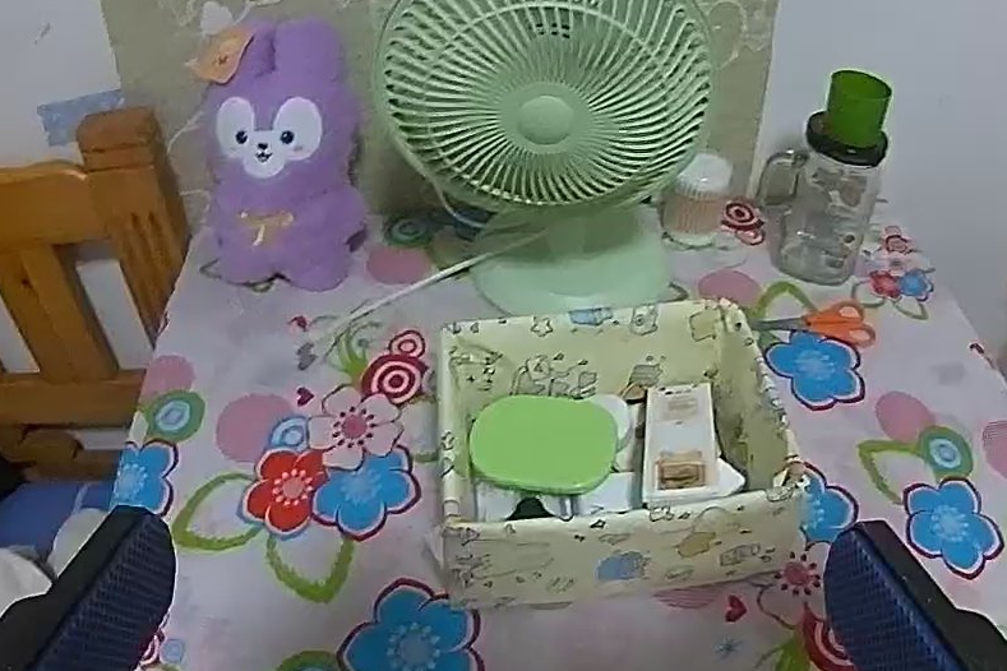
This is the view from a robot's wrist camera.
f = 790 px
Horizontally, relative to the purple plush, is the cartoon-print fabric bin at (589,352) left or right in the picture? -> Right.
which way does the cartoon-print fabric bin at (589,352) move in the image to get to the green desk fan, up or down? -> Up.
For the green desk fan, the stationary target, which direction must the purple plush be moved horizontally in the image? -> Right.
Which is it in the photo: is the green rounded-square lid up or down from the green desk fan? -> Down.
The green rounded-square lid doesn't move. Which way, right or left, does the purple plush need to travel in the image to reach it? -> Right.
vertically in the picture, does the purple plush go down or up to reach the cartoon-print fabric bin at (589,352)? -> Down.
